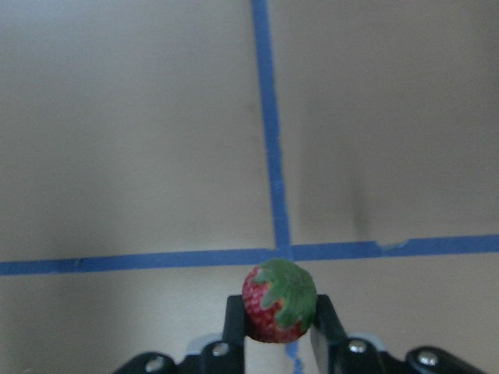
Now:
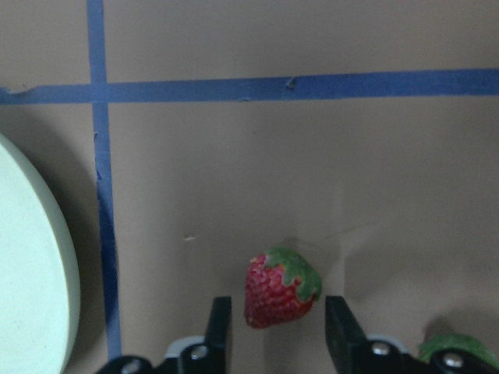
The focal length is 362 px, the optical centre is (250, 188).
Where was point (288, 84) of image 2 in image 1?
[78, 262]
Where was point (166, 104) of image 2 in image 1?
[4, 277]
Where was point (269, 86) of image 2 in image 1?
[67, 264]
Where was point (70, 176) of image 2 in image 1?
out of view
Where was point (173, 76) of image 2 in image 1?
[7, 259]
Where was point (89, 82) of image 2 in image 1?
out of view
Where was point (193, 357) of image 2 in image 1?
on the gripper
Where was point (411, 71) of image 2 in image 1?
[145, 253]
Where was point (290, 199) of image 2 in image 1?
[87, 337]
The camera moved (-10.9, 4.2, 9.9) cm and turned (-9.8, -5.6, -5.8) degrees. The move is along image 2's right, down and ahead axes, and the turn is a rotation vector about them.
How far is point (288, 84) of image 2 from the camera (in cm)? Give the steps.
Match in image 1: (78, 262)
Lens distortion: small
Corrected for the turn = (78, 262) rotated by (9.8, 5.6, 5.8) degrees = (119, 183)
Shift in x = 119 - 288 = -169 px
Pixels from centre = 119 - 250 = -131 px
Depth = (focal length * move right - pixels from centre * move ahead) / shift = (362 * (-10.9) - (-131) * 9.9) / (-169) = (-3945.8 - (-1296.9)) / (-169) = -2648.9 / (-169) = 15.7 cm
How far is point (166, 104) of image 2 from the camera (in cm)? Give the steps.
Match in image 1: (4, 277)
Lens distortion: small
Corrected for the turn = (4, 277) rotated by (9.8, 5.6, 5.8) degrees = (53, 189)
Shift in x = 53 - 166 = -113 px
Pixels from centre = 53 - 250 = -197 px
Depth = (focal length * move right - pixels from centre * move ahead) / shift = (362 * (-10.9) - (-197) * 9.9) / (-113) = (-3945.8 - (-1950.3)) / (-113) = -1995.5 / (-113) = 17.7 cm
